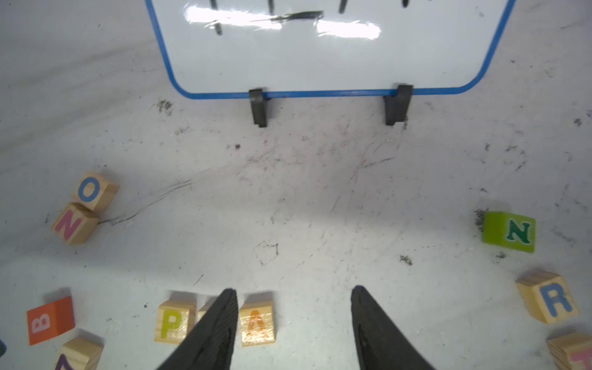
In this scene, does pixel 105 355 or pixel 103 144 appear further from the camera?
pixel 103 144

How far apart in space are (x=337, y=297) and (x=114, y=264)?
0.761 ft

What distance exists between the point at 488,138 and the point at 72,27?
0.519 m

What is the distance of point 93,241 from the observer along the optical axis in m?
0.222

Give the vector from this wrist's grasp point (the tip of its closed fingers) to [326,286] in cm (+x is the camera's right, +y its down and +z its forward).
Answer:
(3.3, 4.6, 10.9)

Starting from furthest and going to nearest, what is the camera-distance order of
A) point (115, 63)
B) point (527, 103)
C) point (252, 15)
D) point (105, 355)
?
point (115, 63), point (527, 103), point (105, 355), point (252, 15)

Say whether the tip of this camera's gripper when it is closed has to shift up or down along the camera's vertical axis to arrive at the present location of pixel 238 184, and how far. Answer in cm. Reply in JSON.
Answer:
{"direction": "up", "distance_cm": 4.8}

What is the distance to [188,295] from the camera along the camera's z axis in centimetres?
20.9

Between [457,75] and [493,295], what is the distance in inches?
7.82

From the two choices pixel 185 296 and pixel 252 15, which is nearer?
pixel 252 15

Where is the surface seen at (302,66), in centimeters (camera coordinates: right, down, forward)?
(0.9, -10.4, 20.1)

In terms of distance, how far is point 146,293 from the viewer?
211 millimetres

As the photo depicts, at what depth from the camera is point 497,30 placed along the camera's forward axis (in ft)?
0.595

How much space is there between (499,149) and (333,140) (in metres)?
0.174

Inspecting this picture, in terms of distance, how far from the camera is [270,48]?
19.5cm

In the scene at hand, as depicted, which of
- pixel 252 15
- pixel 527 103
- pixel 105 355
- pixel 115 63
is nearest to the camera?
pixel 252 15

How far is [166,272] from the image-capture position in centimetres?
21.3

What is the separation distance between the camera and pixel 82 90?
25.4cm

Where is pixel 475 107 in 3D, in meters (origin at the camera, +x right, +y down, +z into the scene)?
(0.201, -0.076, 0.227)

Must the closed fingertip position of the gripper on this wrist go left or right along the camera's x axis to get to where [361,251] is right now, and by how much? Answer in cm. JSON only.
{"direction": "right", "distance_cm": 6.9}

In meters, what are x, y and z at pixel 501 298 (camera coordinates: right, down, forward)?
(0.198, 0.103, 0.196)

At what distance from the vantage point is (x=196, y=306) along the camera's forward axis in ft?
0.677

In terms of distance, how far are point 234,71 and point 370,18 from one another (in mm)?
131

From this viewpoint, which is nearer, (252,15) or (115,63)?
(252,15)

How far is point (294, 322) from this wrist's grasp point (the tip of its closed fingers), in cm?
13.0

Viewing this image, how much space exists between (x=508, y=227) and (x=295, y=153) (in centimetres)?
20.8

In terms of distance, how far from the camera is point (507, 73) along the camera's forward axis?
0.232 metres
